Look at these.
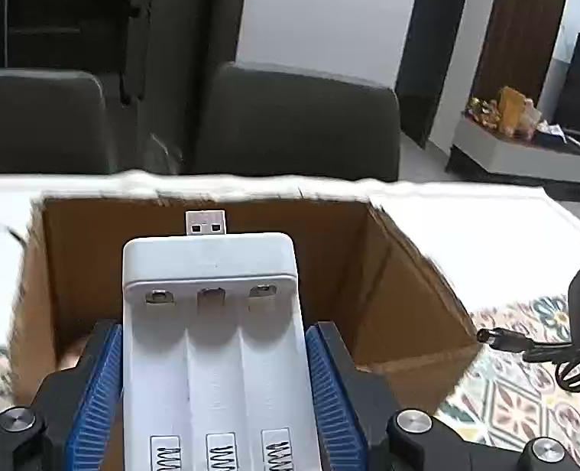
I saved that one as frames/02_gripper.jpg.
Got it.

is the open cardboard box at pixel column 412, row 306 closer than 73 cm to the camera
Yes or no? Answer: yes
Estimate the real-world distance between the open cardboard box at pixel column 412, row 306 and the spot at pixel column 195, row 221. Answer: 19.4 cm
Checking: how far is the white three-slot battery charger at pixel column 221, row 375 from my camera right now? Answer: 11.0 cm
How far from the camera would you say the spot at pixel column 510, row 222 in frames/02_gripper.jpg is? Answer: 72.4 cm
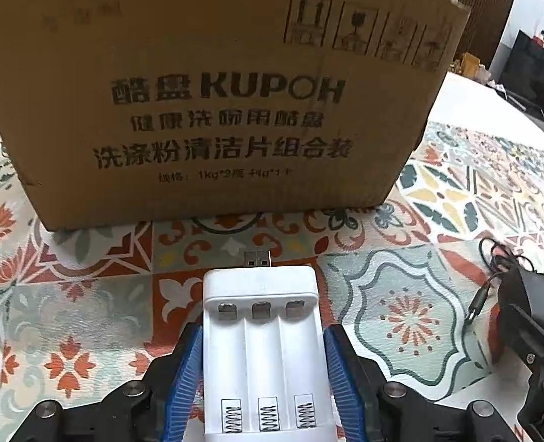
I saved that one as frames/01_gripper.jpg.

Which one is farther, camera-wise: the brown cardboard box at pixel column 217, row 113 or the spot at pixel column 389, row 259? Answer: the spot at pixel column 389, row 259
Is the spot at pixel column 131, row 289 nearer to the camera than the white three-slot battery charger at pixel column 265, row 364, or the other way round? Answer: the white three-slot battery charger at pixel column 265, row 364
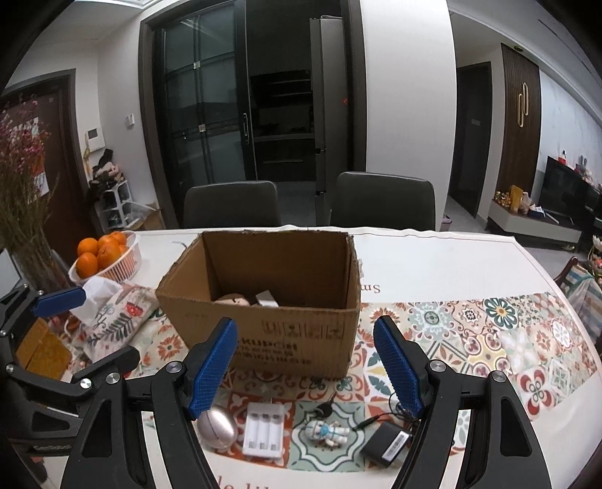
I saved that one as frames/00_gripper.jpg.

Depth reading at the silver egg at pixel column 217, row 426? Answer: 20.7 cm
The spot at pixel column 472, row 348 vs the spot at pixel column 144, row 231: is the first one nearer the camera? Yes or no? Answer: yes
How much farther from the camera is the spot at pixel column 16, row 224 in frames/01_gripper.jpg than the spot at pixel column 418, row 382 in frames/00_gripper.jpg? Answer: 9.7 cm
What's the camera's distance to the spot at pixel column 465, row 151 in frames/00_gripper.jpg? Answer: 242.7 cm
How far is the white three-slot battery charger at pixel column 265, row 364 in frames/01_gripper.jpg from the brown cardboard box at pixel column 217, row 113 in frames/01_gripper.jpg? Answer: 10.6 cm
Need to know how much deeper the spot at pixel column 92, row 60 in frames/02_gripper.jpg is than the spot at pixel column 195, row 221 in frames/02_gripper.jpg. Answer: 267.5 cm
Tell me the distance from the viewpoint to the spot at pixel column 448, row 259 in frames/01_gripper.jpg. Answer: 18.9 cm
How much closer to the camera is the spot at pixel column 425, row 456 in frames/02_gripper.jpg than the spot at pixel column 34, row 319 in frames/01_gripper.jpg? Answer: 5.3 cm
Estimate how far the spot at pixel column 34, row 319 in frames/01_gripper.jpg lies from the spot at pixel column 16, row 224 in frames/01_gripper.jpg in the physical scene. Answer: 8.4 cm
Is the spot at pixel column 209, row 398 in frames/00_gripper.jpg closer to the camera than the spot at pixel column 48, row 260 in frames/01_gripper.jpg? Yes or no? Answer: yes
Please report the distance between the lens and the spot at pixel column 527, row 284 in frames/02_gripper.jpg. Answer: 57.9 cm
